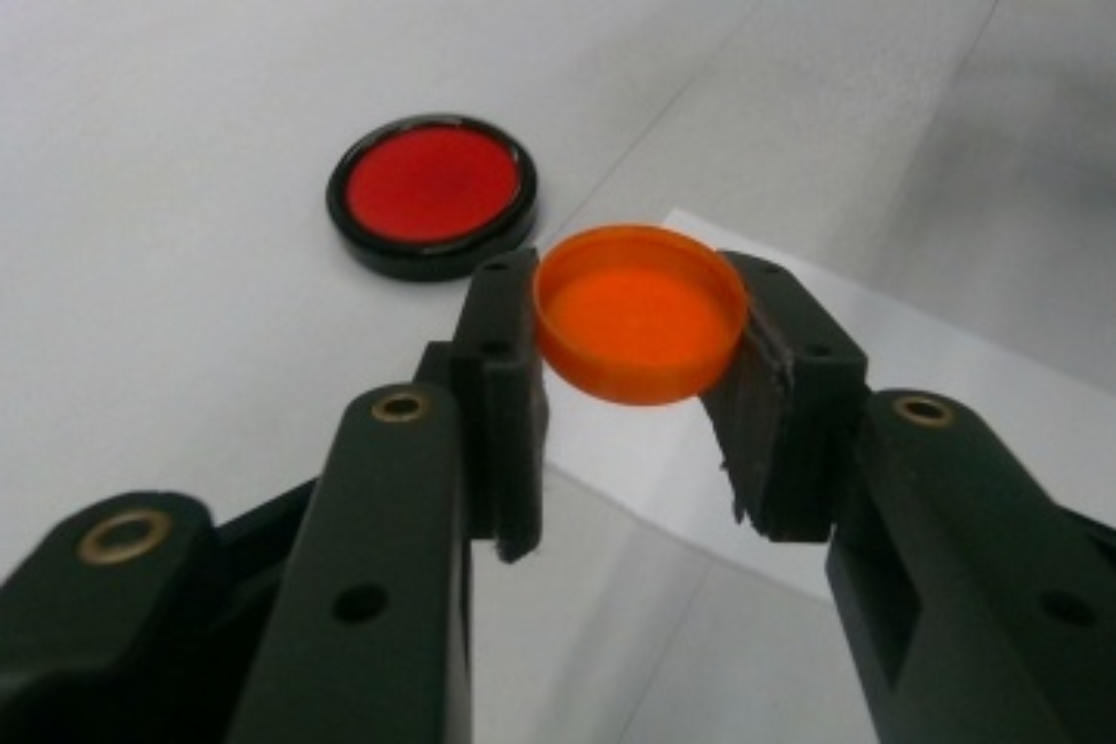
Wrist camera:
Q: Tell me the distance from the camera to the orange cap at pixel (640, 302). No need to be exact.
A: 80mm.
Q: For a two-finger grasp, how wide is the orange cap at pixel (640, 302)? No need to be exact.
A: 25mm.
